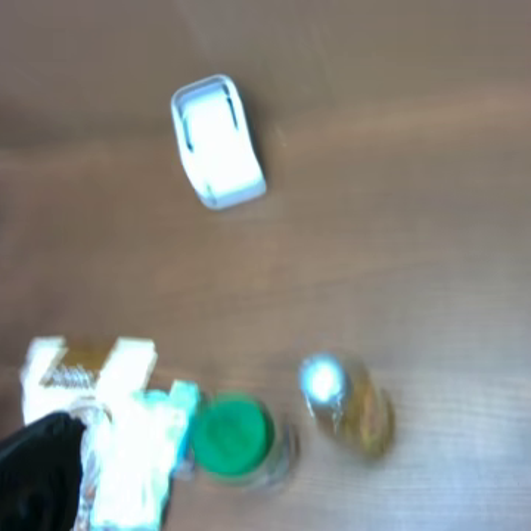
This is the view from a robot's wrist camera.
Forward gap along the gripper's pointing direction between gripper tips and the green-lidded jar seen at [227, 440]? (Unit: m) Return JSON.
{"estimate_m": 0.221}
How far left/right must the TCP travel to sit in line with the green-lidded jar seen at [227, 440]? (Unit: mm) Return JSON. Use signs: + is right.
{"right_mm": -86}
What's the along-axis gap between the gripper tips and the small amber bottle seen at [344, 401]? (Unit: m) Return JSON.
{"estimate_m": 0.179}
